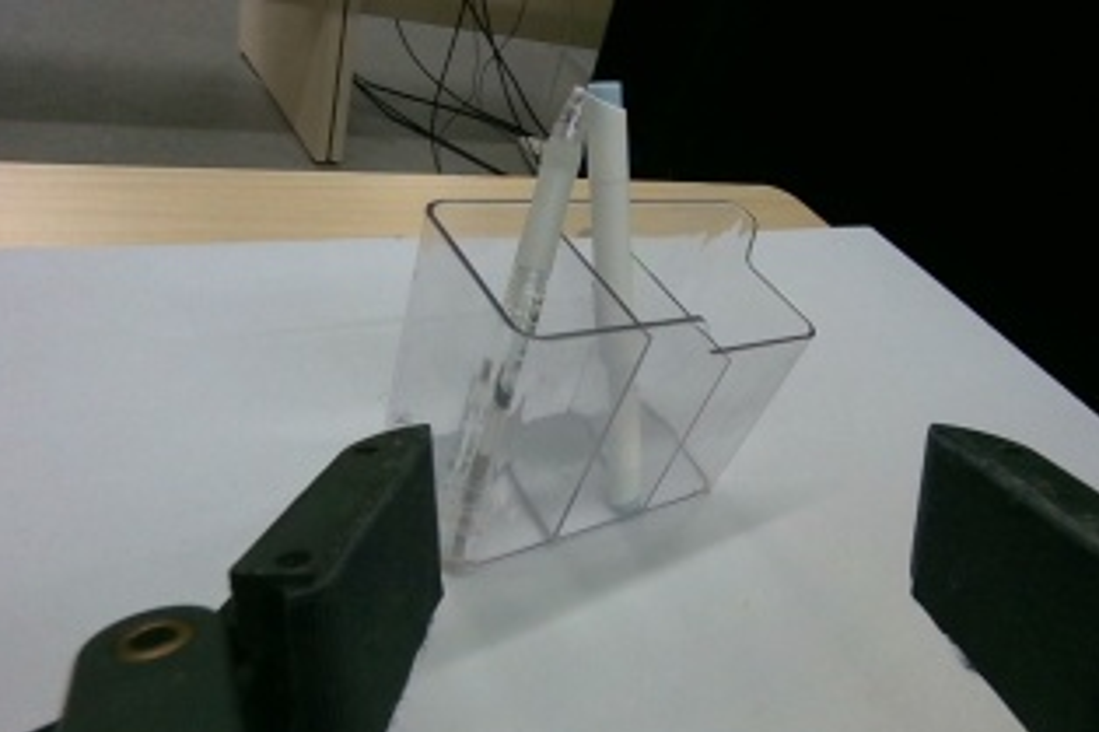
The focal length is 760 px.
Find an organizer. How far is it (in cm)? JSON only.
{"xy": [656, 362], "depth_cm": 22.1}
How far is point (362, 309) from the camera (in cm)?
32.7
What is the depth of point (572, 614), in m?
0.253
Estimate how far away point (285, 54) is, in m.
1.677
